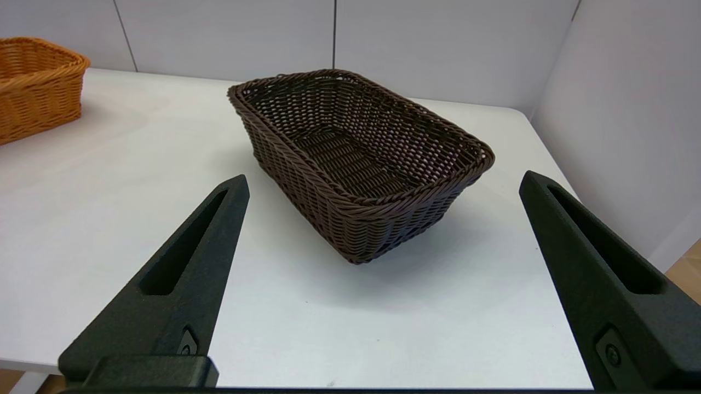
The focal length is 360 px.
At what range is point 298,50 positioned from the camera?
669mm

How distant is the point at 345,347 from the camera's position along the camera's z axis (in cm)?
30.6

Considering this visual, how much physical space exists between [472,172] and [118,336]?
1.107 feet

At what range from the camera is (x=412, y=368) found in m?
0.29

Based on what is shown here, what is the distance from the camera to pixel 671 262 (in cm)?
39.2

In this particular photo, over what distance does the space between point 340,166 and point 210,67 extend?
0.40 m

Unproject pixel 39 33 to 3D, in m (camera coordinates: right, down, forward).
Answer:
(-0.580, -0.367, 0.692)

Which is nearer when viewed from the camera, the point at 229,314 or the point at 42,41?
the point at 229,314

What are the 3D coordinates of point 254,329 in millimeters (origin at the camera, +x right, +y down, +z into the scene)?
(-57, 107, 314)

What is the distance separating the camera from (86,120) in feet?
1.97

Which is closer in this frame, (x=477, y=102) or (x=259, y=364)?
(x=259, y=364)

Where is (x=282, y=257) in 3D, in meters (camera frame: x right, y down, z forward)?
(-0.038, 0.052, 0.381)

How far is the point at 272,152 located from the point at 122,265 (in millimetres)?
203

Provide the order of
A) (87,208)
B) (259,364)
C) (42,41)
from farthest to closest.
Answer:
(42,41)
(87,208)
(259,364)

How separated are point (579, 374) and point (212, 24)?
750mm

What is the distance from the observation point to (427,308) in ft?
1.12

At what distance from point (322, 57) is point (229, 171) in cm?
32.2

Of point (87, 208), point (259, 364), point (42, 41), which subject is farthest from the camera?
point (42, 41)

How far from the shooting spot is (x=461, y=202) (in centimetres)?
47.6

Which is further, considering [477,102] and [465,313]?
[477,102]

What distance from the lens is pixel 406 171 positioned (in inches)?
18.47

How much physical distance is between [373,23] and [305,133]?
0.26m

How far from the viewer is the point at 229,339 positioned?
30.5cm
